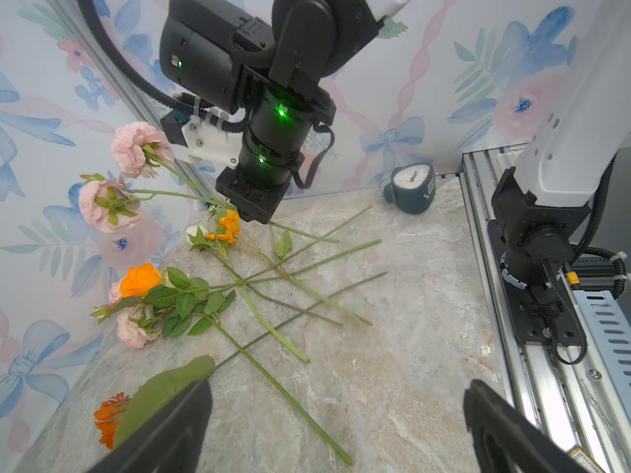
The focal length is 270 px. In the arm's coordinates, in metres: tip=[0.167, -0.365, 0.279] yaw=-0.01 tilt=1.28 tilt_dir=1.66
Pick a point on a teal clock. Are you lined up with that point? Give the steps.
Teal clock: at (409, 189)
Where the gripper would land if lowered straight down: below the image
Error right in the image ≈ 0.075 m
Error up in the image ≈ 0.378 m
Image right, in the arm's axes = (cos(yaw), sin(yaw)) = (cos(-0.01), sin(-0.01)) = (1.000, -0.010)
Image up, in the arm's axes = (-sin(yaw), cos(yaw)) = (0.010, 1.000)
Move = error right × image right + error up × image up = 0.075 × (1.000, -0.010) + 0.378 × (0.010, 1.000) = (0.079, 0.377) m
Target = tip + move = (0.167, -0.365) + (0.079, 0.377) = (0.246, 0.012) m
Distance to move = √(0.079² + 0.377²) = 0.385 m
Lined up (within 0.02 m)? 0.385 ≥ 0.02, so no
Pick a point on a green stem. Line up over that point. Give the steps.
Green stem: at (286, 395)
Where the gripper would land if lowered straight down: below the image
Error right in the image ≈ -0.152 m
Error up in the image ≈ 0.087 m
Image right, in the arm's axes = (cos(yaw), sin(yaw)) = (cos(-0.01), sin(-0.01)) = (1.000, -0.010)
Image up, in the arm's axes = (-sin(yaw), cos(yaw)) = (0.010, 1.000)
Move = error right × image right + error up × image up = -0.152 × (1.000, -0.010) + 0.087 × (0.010, 1.000) = (-0.151, 0.089) m
Target = tip + move = (0.167, -0.365) + (-0.151, 0.089) = (0.016, -0.276) m
Distance to move = √((-0.151)² + 0.089²) = 0.175 m
Lined up already (within 0.02 m)? 0.175 ≥ 0.02, so no
